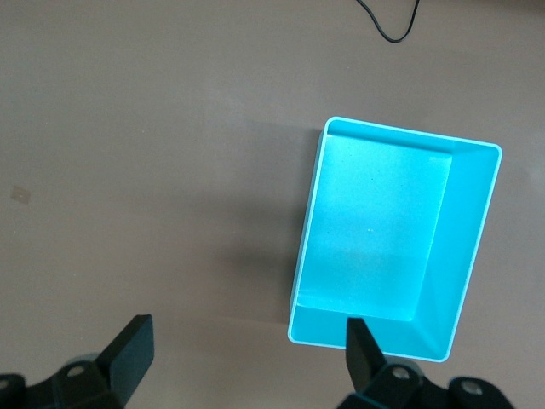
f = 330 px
**Question:** how far away is the blue box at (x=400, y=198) from the camera in this shot
**Answer:** 54.0 centimeters

**Question:** Work out how far left or right the blue box is from the claw.
**Answer:** 22.1 centimeters to the right

**Question:** How far up or down in the gripper frame must the TCP shift to be aligned with the blue box?
**Answer:** 2.9 centimeters up

